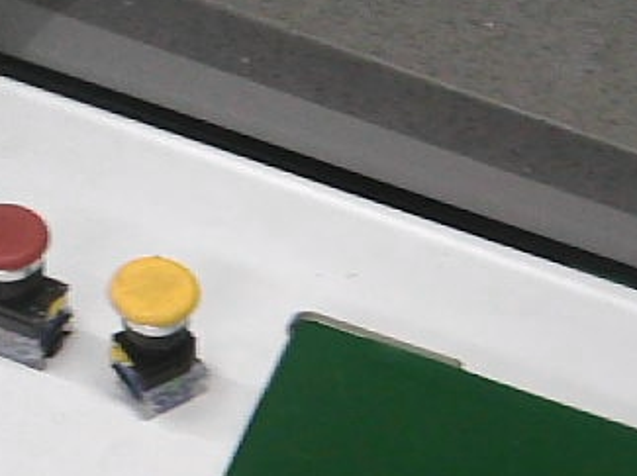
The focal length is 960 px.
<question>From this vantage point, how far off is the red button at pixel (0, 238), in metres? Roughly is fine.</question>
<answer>Roughly 0.42 m.</answer>
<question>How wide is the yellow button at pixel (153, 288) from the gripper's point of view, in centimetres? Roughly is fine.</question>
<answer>Roughly 4 cm.</answer>
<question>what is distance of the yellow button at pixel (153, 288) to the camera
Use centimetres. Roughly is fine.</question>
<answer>Roughly 42 cm.</answer>
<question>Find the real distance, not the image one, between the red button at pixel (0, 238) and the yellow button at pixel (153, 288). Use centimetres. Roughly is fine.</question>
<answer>Roughly 7 cm.</answer>
